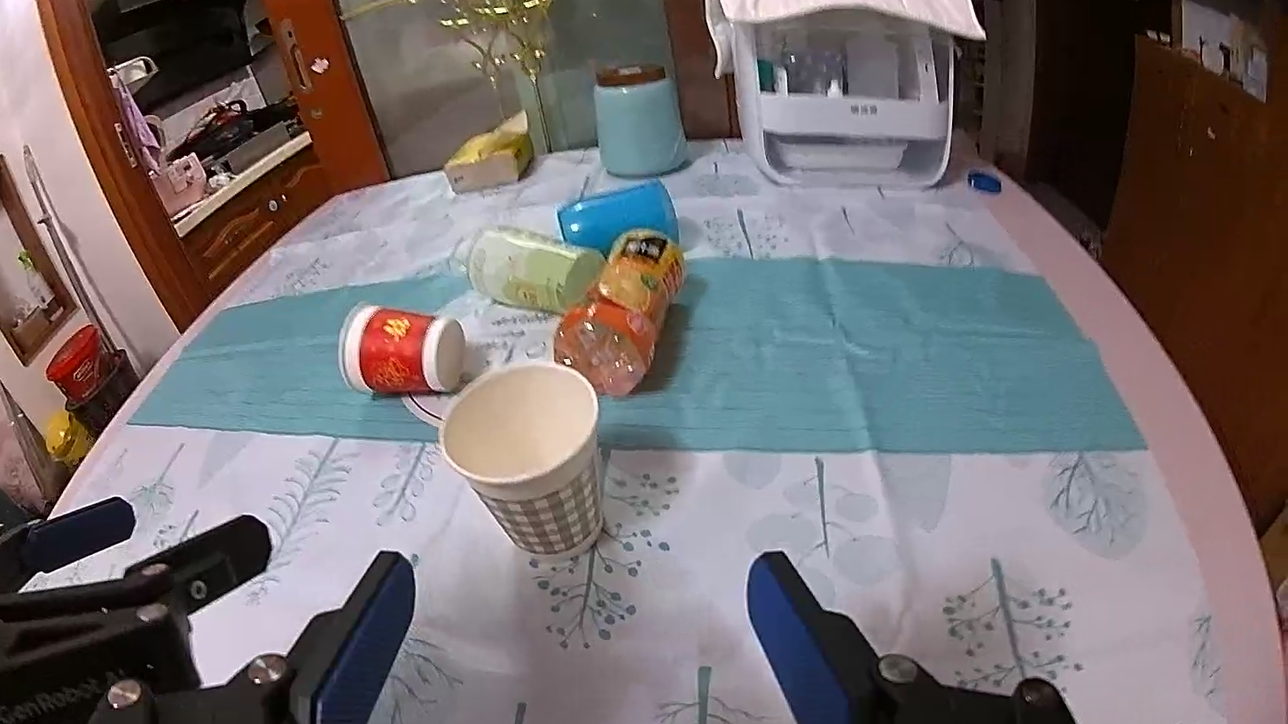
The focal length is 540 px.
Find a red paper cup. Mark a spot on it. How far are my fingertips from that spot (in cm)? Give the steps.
Where the fingertips would meet: at (585, 563), depth: about 12.9 cm
Red paper cup: at (389, 353), depth: about 36.5 cm
Forward = object depth - fingertip depth = 36.5 - 12.9 = 23.6 cm
Right of the fingertips: about -13.6 cm
Down from the fingertips: about -7.9 cm
Total distance = sqrt(forward^2 + right^2 + down^2) = sqrt(23.6^2 + (-13.6)^2 + (-7.9)^2) = 28.4 cm
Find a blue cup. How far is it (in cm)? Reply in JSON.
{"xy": [596, 221], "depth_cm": 45.5}
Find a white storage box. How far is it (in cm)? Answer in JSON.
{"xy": [837, 33], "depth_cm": 43.2}
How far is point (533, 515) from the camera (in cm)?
24.1
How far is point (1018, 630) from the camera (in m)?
0.189
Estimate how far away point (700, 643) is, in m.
0.232
